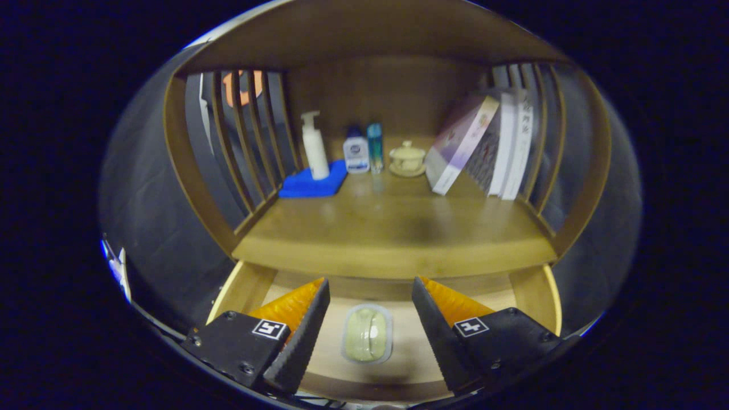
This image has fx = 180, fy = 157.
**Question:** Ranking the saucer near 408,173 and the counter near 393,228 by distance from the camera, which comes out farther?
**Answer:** the saucer

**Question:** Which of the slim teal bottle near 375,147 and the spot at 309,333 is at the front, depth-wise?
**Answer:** the spot at 309,333

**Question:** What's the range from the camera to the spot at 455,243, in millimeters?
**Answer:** ~224 mm

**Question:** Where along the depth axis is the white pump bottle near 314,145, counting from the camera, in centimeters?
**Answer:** ~38.0 cm

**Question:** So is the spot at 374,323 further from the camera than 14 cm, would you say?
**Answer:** yes

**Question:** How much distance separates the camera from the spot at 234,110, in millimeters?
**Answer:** ~228 mm

